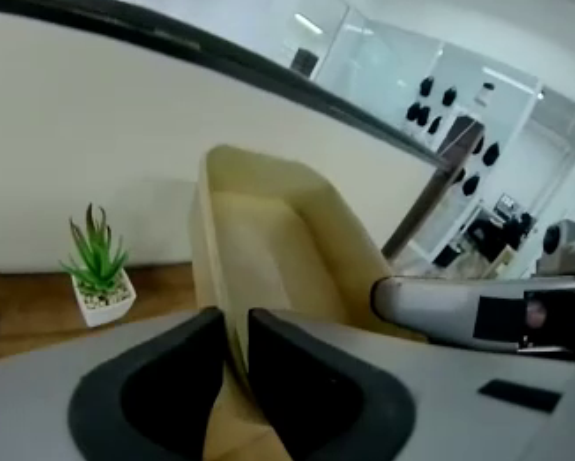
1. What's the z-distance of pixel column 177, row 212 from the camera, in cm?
Estimated at 29.5cm.
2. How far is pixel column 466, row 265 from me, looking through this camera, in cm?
That's 385.8cm.
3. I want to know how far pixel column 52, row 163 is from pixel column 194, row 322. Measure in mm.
Close to 198mm.
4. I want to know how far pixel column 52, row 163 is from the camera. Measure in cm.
Somewhere near 16.8cm.
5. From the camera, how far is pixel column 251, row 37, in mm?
It's roughly 2563mm from the lens.
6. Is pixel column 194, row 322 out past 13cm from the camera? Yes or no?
no
